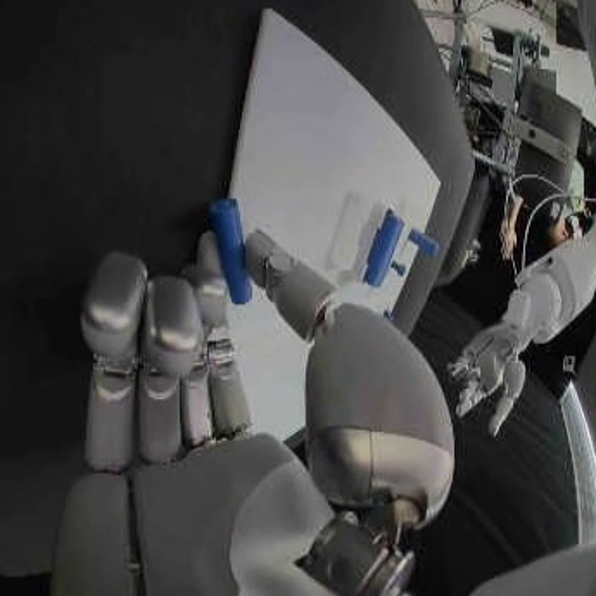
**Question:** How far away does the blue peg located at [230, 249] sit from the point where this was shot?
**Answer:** Estimated at 11.7 cm.

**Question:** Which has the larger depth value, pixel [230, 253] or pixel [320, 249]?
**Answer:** Pixel [320, 249], I'd say.

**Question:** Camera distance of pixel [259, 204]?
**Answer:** 12.9 cm from the camera.

